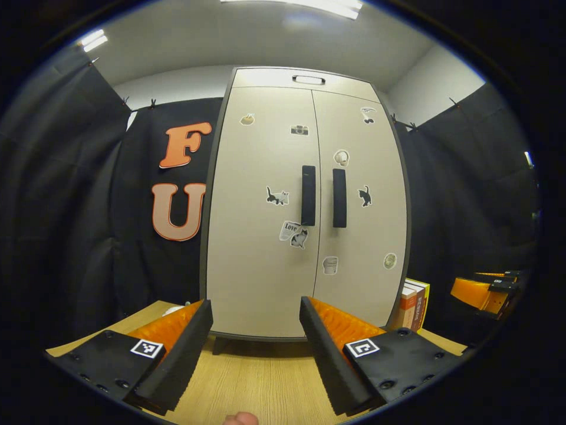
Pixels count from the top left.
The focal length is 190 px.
<question>Is the camera more than 60 centimetres away from the surface at (273,128)? Answer yes or no.</question>
<answer>no</answer>
<question>Compare the surface at (170,263) with the surface at (260,200): which one is closer to the camera?</question>
<answer>the surface at (260,200)</answer>
<question>How far away does the surface at (284,137) sit from the point where this was shot? Roughly is fine.</question>
<answer>45 centimetres</answer>
<question>From where this photo was taken, how far away is the surface at (207,206)? Roughly is fine.</question>
<answer>42 centimetres</answer>
<question>Tell me if the surface at (298,158) is beyond 84 centimetres from the camera. Answer yes or no.</question>
<answer>no</answer>
<question>What depth would a depth sensor at the camera report for the surface at (242,119)? Roughly is fine.</question>
<answer>45 centimetres</answer>
<question>Estimate, in the real 3D scene, the distance from the surface at (242,119) to the surface at (207,206). Roughly is fine.</question>
<answer>29 centimetres</answer>
